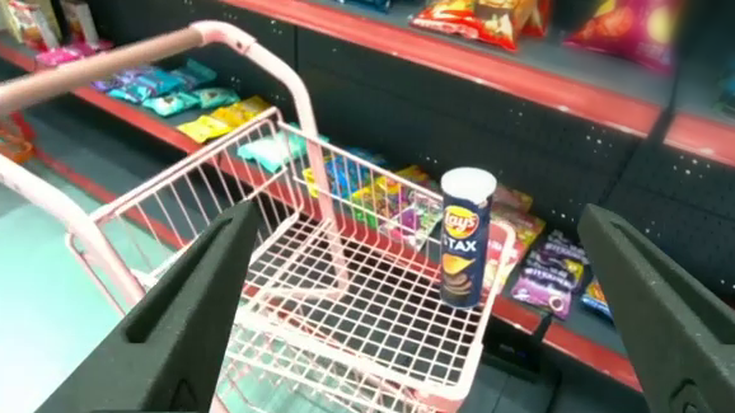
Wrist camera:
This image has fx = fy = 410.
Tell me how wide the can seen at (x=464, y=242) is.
62 mm

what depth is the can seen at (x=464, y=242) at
547 mm

